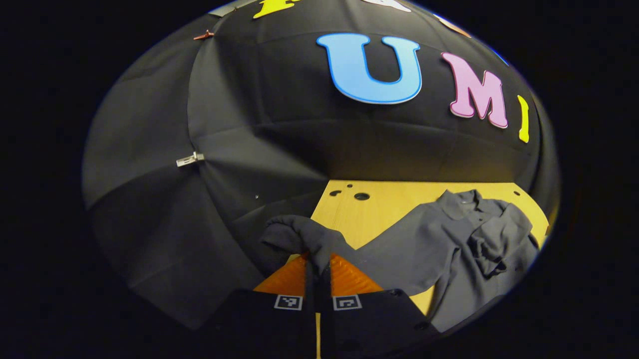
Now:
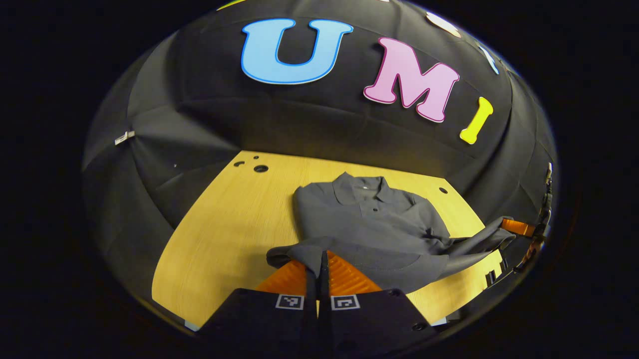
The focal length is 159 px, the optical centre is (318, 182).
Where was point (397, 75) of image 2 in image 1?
[468, 88]
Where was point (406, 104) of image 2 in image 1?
[482, 116]
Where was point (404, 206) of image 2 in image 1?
[498, 212]
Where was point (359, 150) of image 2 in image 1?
[449, 167]
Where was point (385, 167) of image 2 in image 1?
[468, 181]
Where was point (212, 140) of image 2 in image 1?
[299, 169]
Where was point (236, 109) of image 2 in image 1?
[330, 132]
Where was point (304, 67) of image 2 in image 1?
[398, 85]
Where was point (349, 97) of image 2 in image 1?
[439, 114]
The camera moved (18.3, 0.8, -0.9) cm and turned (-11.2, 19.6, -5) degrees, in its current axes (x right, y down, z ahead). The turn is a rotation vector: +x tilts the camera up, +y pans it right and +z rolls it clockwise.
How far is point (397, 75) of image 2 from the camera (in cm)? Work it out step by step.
In image 1: (468, 88)
Lens distortion: too large to triangulate
Estimated depth ≈ 35.1 cm
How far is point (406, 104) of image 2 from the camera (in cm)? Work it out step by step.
In image 1: (482, 116)
Lens distortion: too large to triangulate
Estimated depth ≈ 43.0 cm
